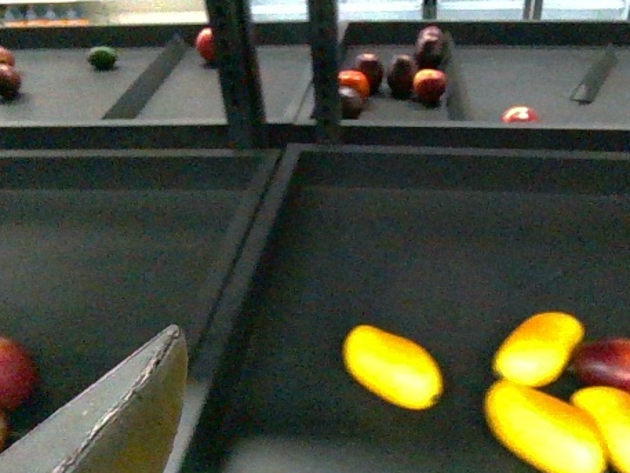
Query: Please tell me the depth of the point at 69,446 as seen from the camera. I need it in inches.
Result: About 2.9 in
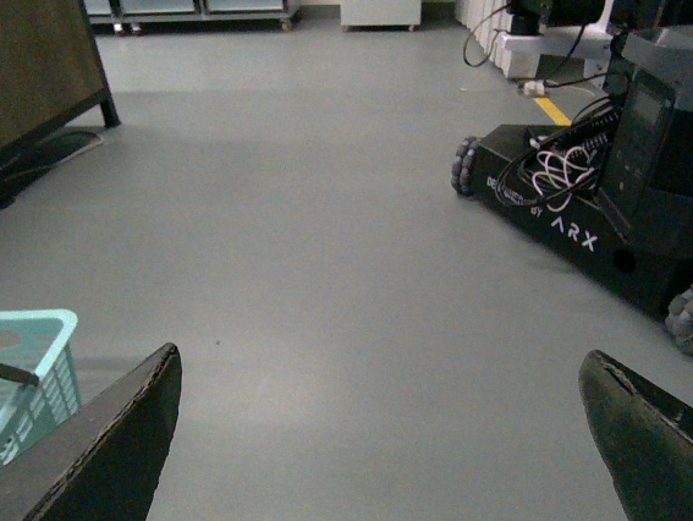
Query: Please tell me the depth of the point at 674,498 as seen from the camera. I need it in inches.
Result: About 3.0 in
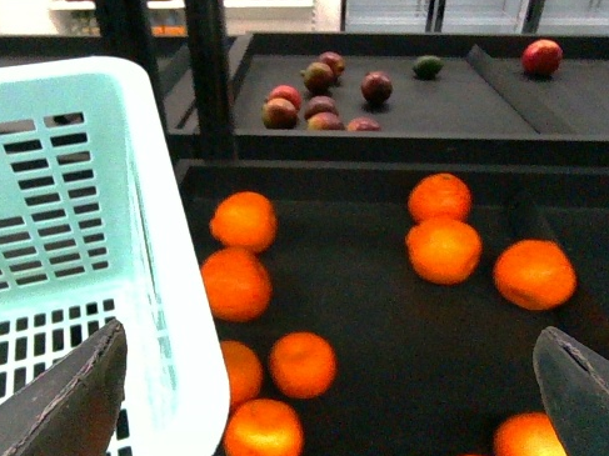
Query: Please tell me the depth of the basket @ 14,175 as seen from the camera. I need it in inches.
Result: About 13.2 in
